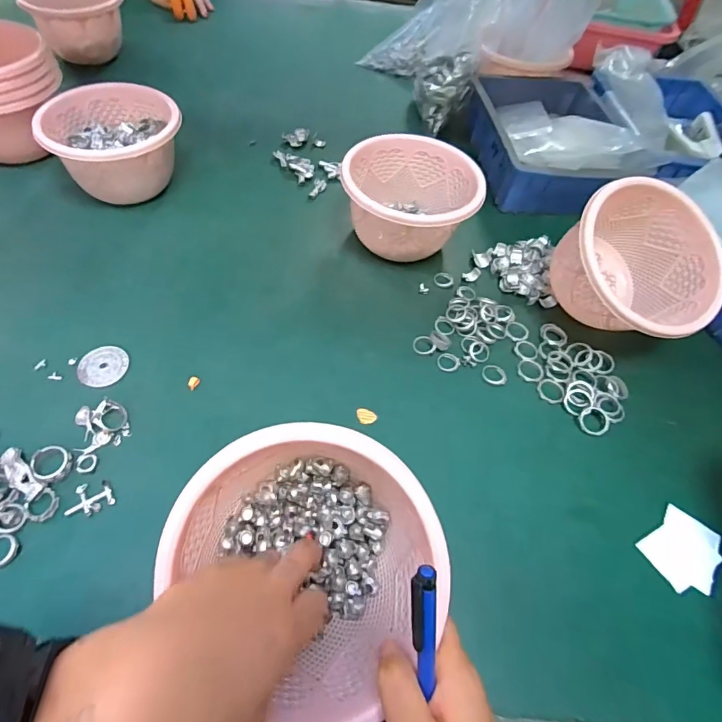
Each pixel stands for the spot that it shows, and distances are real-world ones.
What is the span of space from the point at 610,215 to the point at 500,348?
17.8 cm

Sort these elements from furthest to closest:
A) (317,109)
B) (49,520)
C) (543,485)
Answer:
(317,109) → (543,485) → (49,520)

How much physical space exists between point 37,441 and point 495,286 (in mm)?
462

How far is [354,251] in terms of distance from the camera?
0.497 meters

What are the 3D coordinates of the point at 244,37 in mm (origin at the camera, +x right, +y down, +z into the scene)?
(-213, -589, 747)

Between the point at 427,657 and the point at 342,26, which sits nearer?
the point at 427,657

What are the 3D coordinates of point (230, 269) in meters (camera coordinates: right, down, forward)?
(-0.144, -0.102, 0.467)

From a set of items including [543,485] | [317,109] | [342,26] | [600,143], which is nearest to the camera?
[543,485]

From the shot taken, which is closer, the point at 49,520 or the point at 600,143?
the point at 49,520

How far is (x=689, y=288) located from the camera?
45.0 centimetres

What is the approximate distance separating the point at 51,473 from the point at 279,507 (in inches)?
7.07

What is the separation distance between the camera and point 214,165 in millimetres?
559

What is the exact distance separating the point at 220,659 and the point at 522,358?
1.181 feet

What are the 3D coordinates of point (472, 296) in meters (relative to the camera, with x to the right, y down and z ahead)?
(0.120, -0.072, 0.487)

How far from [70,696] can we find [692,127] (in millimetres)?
899

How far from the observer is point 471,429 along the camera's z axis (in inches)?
15.91

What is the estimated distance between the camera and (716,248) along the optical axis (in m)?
0.423

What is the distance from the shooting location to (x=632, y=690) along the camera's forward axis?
321 mm

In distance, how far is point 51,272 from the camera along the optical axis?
0.434 meters

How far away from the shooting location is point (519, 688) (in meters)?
0.314

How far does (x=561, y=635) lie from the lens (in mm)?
329

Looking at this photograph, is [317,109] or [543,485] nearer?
[543,485]

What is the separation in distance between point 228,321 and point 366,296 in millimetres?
145
